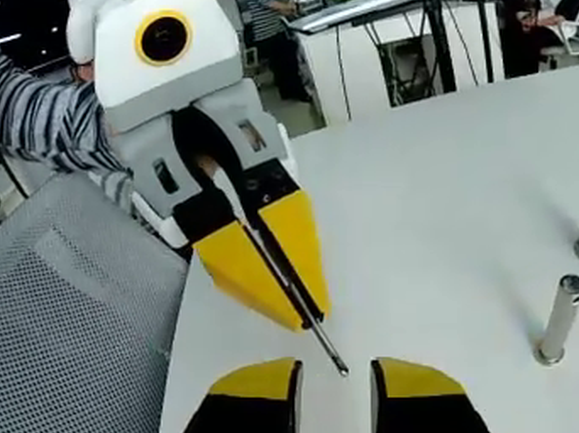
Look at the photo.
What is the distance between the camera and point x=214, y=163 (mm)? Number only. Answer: 172
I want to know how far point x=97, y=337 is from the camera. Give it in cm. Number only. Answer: 24.4
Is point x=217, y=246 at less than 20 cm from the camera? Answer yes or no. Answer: Yes
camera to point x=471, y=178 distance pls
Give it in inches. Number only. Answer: 12.6
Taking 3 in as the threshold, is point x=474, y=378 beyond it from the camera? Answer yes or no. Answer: Yes
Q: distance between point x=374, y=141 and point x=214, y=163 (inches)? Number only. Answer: 12.9
